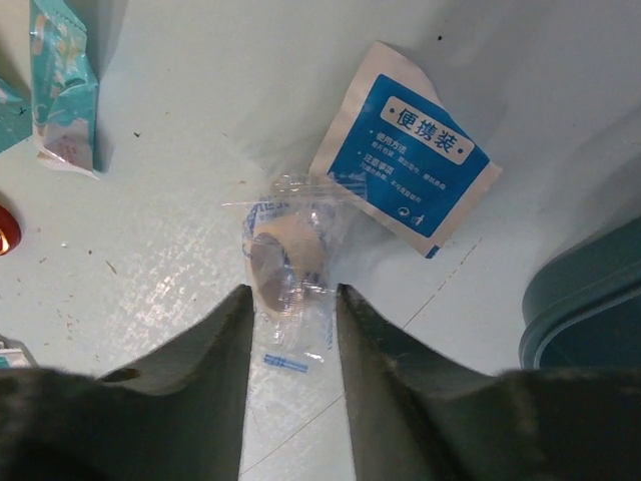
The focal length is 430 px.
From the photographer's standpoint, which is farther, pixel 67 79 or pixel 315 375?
pixel 315 375

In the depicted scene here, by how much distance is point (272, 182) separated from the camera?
0.15 metres

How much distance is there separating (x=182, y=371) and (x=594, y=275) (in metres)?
0.11

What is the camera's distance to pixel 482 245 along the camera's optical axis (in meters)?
0.15

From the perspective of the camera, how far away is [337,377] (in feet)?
0.63

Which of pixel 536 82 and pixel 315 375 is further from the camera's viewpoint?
pixel 315 375

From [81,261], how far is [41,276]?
0.099 ft

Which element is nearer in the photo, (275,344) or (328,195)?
(328,195)

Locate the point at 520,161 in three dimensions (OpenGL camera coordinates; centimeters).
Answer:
(5.8, 2.3, -12.9)

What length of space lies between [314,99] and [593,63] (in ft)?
0.24

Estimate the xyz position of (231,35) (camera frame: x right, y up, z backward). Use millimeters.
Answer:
(-26, 61, -126)

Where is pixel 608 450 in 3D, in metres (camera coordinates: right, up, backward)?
(0.021, -0.015, -0.032)

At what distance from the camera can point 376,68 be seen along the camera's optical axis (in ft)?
0.40

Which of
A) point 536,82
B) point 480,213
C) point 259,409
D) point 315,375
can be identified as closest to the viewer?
point 536,82

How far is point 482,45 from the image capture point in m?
0.12

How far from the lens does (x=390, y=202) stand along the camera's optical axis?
13.6 centimetres

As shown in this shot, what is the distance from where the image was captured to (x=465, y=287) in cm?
15.6

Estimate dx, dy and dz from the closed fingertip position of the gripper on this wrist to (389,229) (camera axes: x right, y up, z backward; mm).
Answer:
(32, 21, 0)

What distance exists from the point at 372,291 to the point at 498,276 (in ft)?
0.14

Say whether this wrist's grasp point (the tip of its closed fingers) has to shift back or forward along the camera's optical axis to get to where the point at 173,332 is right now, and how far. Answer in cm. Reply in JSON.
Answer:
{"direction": "forward", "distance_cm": 5.1}

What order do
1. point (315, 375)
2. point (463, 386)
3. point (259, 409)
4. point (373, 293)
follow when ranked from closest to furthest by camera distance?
1. point (463, 386)
2. point (373, 293)
3. point (315, 375)
4. point (259, 409)

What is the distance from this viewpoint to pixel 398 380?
6.9cm

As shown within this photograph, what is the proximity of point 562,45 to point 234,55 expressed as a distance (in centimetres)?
8.9

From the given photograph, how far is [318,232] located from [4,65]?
12.6cm

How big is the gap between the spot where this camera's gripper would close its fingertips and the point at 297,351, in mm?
45

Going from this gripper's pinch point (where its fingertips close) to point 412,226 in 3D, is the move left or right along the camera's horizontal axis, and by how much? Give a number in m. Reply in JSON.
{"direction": "right", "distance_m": 0.038}

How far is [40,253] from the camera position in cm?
19.1
